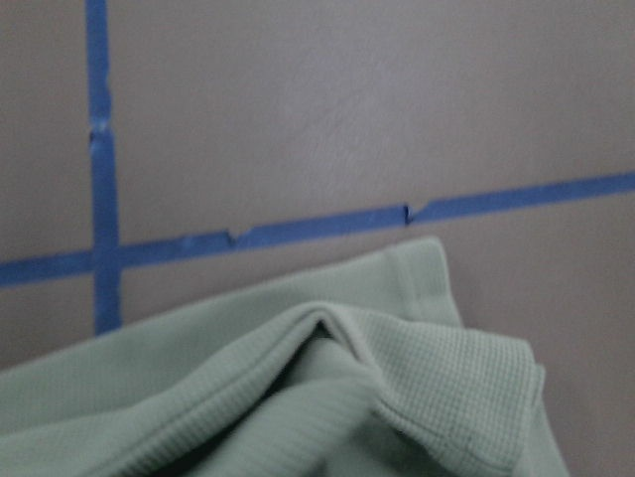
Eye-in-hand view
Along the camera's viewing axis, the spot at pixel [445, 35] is 245 mm out.
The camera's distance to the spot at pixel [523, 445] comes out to 167 mm.
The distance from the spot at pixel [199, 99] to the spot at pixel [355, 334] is 128 mm.
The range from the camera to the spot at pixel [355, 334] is 170 mm.
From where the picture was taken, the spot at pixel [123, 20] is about 224 mm away.
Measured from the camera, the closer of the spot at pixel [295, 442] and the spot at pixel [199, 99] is the spot at pixel [295, 442].
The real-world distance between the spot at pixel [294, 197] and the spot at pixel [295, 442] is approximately 97 mm.
